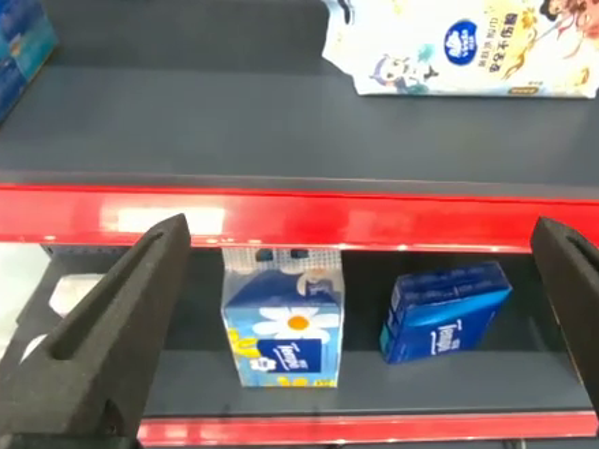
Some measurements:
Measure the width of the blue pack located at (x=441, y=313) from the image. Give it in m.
0.16 meters
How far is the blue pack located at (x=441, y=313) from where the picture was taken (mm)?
588 millimeters
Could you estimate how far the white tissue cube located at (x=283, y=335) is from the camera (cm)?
54 centimeters
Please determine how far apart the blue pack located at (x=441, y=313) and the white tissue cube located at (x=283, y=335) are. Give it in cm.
21 centimeters
